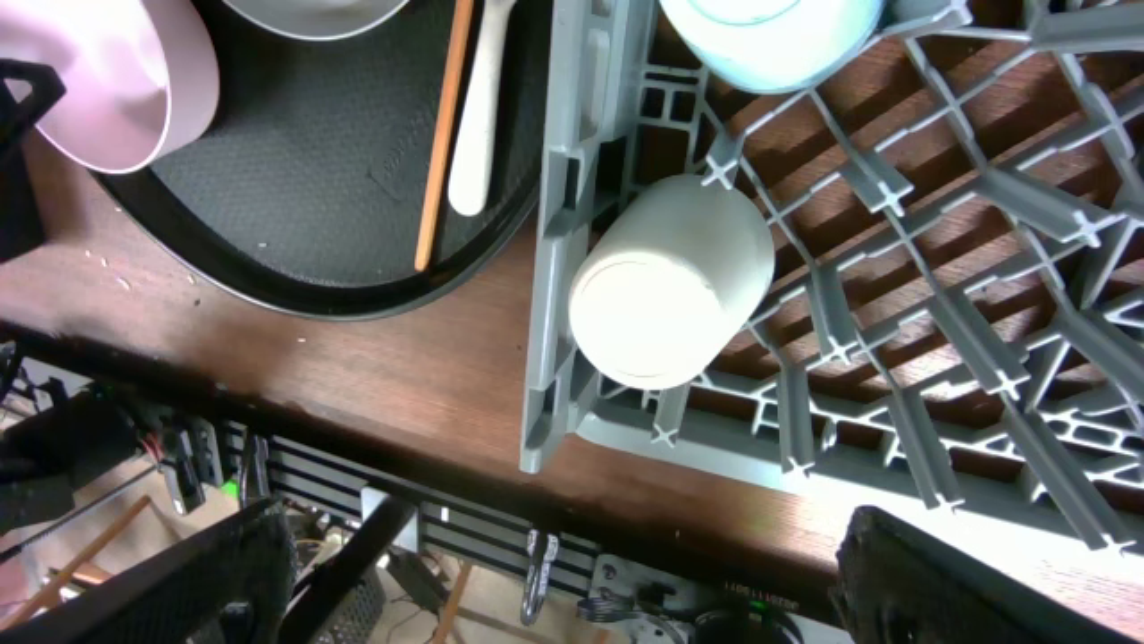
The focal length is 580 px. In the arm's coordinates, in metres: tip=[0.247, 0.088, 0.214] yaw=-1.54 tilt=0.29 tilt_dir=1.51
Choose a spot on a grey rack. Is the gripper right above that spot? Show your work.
Grey rack: pixel (1105, 426)
Where the gripper would land: (665, 293)
Error right in the image ≈ 0.187 m
Error up in the image ≈ -0.073 m
Image right, in the arm's axes = (cos(yaw), sin(yaw)) = (cos(-1.54), sin(-1.54)) = (0.031, -1.000)
Image up, in the arm's axes = (-sin(yaw), cos(yaw)) = (1.000, 0.031)
Move = error right × image right + error up × image up = 0.187 × (0.031, -1.000) + (-0.073) × (1.000, 0.031) = (-0.067, -0.189) m
Target = tip + move = (0.247, 0.088) + (-0.067, -0.189) = (0.180, -0.101) m
Length of the move = √((-0.067)² + (-0.189)²) = 0.201 m
Lined up (within 0.02 m)? 0.201 ≥ 0.02, so no
